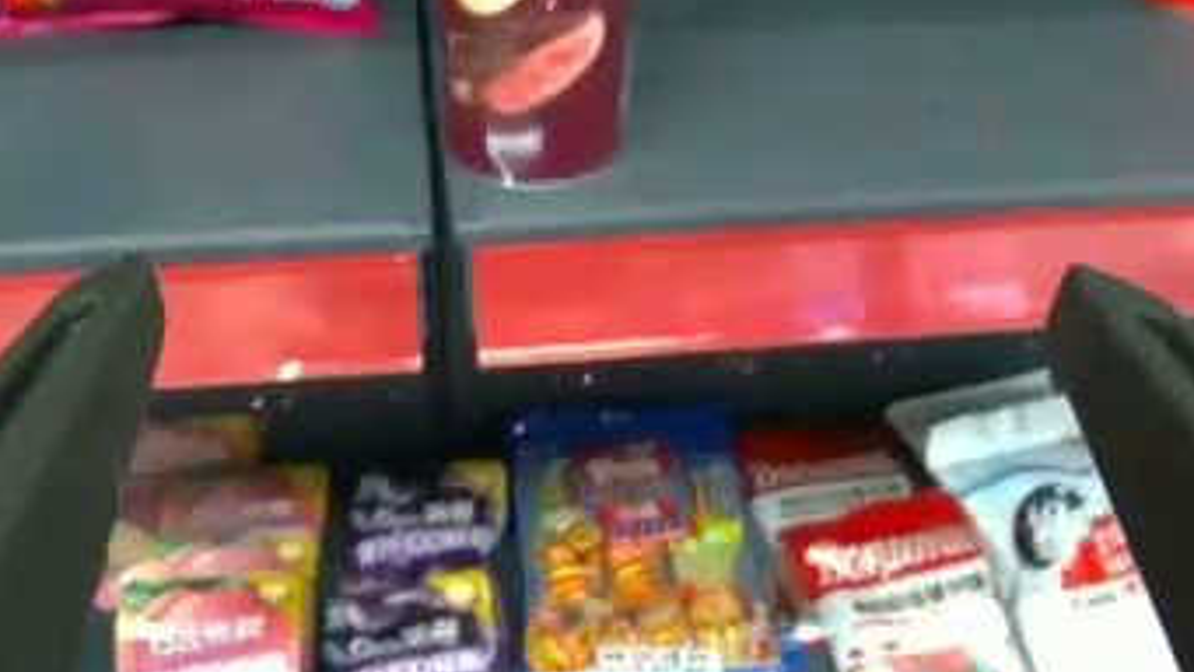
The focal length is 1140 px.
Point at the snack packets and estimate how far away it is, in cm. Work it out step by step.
Position in the image: (600, 561)
Edge pixels: (522, 567), (763, 556)
Apparent size = √((763 - 522)² + (567 - 556)²) = 241 px
Physical size ≈ 16.1 cm
Distance = focal length × physical size / apparent size = 1140 × 16.1 / 241 = 76.2 cm
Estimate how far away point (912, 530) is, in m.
0.757
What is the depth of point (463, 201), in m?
0.389
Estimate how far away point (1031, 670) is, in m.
0.714
